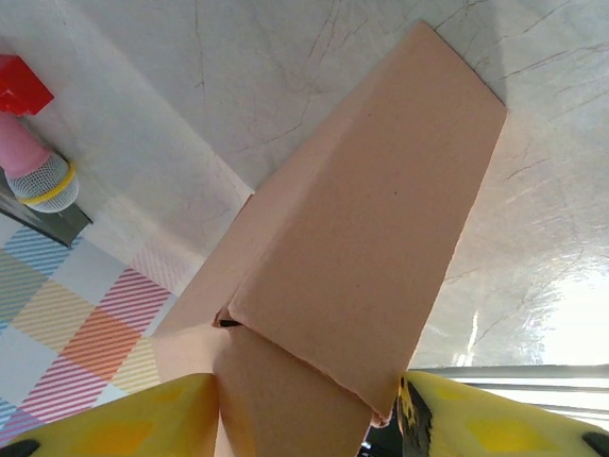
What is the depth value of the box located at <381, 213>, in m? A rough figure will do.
0.10 m
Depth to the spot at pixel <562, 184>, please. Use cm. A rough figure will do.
14 cm
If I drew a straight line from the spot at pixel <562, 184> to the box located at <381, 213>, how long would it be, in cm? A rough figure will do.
8 cm
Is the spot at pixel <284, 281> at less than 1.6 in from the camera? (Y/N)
N
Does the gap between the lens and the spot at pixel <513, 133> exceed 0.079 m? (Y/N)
Y
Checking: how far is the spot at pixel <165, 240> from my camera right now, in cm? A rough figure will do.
44 cm
